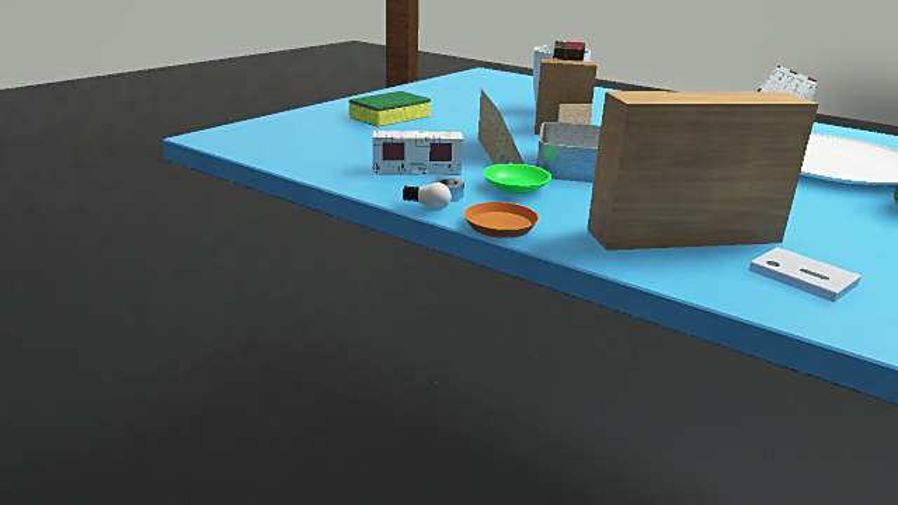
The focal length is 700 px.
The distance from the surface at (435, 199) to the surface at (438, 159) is 12.8 cm.
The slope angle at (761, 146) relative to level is 90 degrees.
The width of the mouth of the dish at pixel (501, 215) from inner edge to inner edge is 7.3 cm.
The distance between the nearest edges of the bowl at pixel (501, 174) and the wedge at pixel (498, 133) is 4.6 cm.
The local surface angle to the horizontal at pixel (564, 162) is 90 degrees.
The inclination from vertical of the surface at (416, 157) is 0 degrees.
